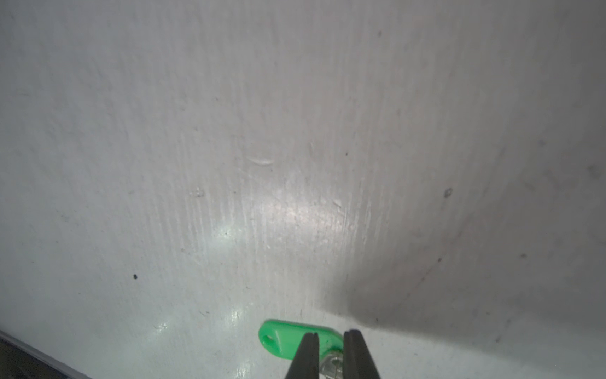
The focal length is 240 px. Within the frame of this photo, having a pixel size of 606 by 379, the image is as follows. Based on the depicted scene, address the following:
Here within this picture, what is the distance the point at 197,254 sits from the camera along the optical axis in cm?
11.6

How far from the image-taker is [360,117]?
6.8cm

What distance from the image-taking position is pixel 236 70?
0.253 ft

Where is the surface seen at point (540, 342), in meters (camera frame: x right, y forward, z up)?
(0.079, 0.071, -0.048)

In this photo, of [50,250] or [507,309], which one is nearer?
[507,309]

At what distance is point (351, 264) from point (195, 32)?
0.289 feet

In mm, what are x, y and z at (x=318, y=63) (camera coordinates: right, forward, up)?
(5, 68, 32)

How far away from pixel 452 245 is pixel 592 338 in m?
0.051

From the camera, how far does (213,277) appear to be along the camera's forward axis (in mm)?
118

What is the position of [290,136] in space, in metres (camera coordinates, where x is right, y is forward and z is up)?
(-0.003, 0.078, 0.016)

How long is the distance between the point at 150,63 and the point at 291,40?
53 millimetres

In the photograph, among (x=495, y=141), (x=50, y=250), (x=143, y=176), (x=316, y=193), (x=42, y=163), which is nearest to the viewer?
(x=495, y=141)

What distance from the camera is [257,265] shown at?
0.104m

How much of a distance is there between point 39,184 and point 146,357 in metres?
0.129

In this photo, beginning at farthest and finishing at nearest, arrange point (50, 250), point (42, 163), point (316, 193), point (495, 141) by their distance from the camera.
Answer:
point (50, 250) > point (42, 163) > point (316, 193) > point (495, 141)

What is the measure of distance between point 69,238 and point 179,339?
88 millimetres

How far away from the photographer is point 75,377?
0.253 m

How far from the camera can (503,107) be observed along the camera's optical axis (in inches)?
2.19

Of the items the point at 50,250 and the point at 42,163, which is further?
the point at 50,250

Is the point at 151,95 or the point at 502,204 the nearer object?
the point at 502,204

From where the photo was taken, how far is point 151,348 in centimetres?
17.0

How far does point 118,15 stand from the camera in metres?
0.086

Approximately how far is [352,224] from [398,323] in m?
0.043
